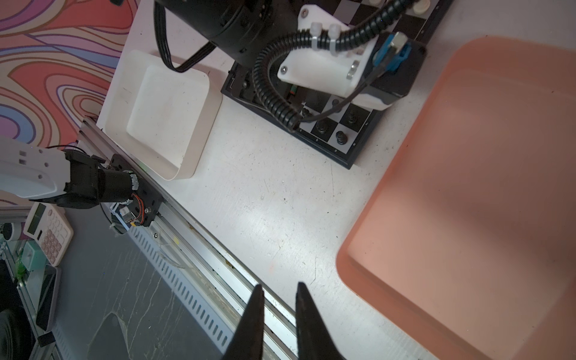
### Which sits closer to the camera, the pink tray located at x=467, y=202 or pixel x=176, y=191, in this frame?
the pink tray located at x=467, y=202

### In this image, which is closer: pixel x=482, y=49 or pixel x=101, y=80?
pixel x=482, y=49

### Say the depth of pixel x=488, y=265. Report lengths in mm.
204 mm

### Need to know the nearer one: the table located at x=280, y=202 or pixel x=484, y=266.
pixel x=484, y=266

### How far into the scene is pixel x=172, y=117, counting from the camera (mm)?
421 mm

